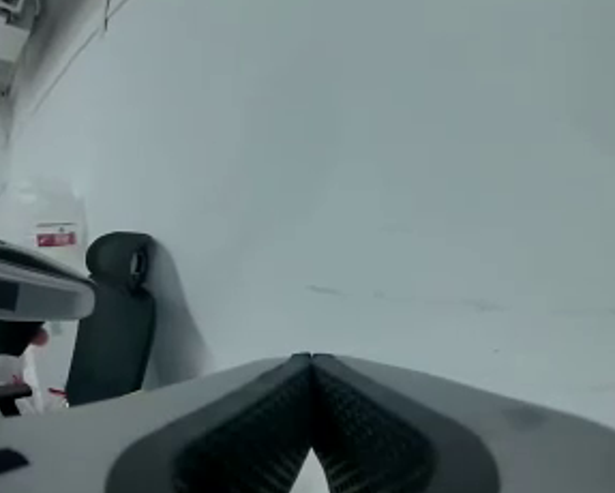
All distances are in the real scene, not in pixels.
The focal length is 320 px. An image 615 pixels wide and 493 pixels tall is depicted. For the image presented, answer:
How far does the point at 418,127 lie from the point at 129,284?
2.722 ft

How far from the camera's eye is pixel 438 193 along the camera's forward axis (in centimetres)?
46.2

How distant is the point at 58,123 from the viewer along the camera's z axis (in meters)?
1.727

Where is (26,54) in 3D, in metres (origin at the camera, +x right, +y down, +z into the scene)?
(-3.568, -2.283, 2.865)

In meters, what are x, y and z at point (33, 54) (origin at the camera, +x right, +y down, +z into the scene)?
(-3.057, -2.006, 2.544)

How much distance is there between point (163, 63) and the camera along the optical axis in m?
0.898

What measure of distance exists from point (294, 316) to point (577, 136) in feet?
1.858

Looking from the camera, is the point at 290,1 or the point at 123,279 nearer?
the point at 290,1

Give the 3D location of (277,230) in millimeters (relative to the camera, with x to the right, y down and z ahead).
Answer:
(-61, -32, 656)

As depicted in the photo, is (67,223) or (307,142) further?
(67,223)

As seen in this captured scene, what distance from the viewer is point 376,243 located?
1.739 feet

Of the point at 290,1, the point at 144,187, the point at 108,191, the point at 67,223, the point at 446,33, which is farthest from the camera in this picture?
the point at 67,223

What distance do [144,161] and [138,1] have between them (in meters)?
0.755

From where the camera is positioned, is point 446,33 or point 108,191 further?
point 108,191

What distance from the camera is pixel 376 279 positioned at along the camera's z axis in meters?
0.536

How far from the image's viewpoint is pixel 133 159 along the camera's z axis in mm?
1034

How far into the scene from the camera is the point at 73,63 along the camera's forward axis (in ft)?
5.151

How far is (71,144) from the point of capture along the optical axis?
1.517 meters

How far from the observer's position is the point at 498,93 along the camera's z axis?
1.287 feet

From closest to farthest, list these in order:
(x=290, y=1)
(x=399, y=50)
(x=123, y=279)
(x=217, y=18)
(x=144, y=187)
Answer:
(x=399, y=50)
(x=290, y=1)
(x=217, y=18)
(x=123, y=279)
(x=144, y=187)

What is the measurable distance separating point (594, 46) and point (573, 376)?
18.02 inches

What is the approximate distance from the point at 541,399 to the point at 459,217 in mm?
296

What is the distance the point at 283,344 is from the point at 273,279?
13.7 centimetres
